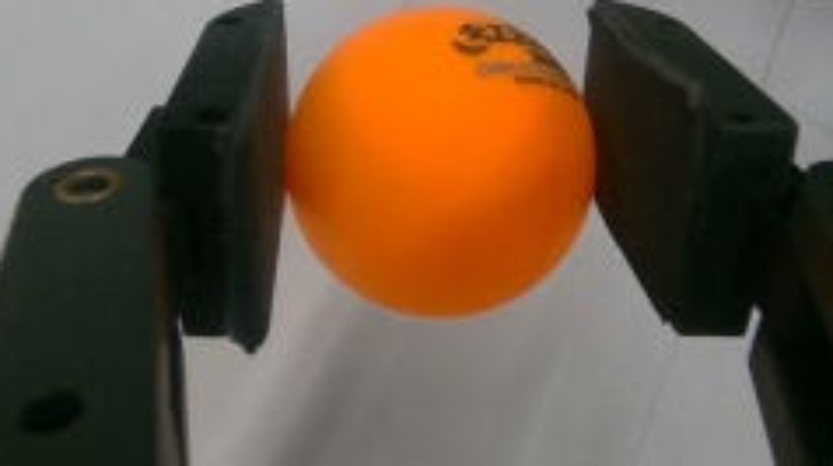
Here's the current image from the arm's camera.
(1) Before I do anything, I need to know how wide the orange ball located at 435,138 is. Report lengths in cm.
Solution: 3.5
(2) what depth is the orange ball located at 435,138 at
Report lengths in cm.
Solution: 7.7
